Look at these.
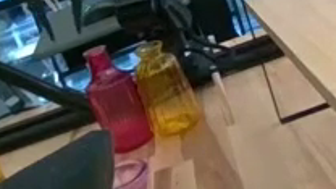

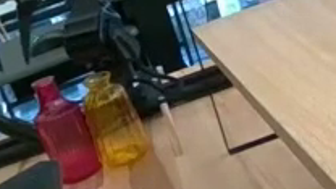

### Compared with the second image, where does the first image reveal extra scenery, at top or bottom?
bottom

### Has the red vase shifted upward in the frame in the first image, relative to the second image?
yes

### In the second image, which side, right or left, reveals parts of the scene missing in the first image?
right

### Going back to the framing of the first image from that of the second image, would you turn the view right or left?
left

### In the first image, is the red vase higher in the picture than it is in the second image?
yes

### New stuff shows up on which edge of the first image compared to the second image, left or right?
left

